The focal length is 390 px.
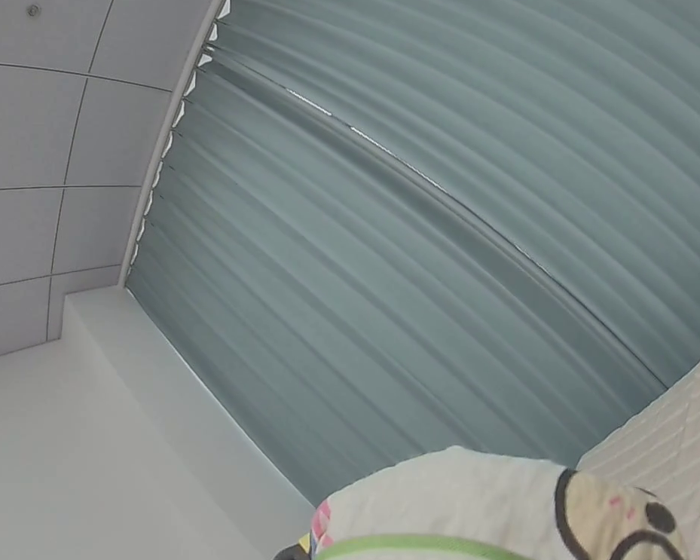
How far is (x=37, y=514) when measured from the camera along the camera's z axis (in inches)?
53.74

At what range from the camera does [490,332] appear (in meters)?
1.424

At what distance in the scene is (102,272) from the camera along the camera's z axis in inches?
92.64

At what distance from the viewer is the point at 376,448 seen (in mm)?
1722

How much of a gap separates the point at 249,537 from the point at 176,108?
2.332 meters

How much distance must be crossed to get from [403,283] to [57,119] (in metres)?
1.783

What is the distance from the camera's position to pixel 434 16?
1372mm

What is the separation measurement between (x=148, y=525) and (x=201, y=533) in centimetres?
29.8

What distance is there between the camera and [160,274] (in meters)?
2.325

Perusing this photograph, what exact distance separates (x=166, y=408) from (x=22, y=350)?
1.213 metres

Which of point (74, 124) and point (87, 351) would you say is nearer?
point (74, 124)

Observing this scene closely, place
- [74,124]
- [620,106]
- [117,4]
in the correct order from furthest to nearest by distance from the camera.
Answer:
[74,124] > [117,4] > [620,106]

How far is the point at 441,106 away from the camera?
141.4 centimetres

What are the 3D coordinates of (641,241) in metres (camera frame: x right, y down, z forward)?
(0.962, -0.155, 1.149)

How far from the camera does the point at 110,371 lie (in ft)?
6.454

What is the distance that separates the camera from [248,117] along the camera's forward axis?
1.832 metres

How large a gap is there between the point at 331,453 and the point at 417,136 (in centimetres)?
150.4

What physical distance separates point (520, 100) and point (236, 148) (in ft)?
4.273

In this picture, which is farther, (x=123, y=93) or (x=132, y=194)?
(x=132, y=194)

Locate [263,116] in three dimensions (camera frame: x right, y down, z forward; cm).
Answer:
(-39.4, -78.2, 178.4)

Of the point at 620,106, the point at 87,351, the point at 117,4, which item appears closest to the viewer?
the point at 620,106

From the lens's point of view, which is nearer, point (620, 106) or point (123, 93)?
point (620, 106)

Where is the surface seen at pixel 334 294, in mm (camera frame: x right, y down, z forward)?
(-69, 62, 1732)
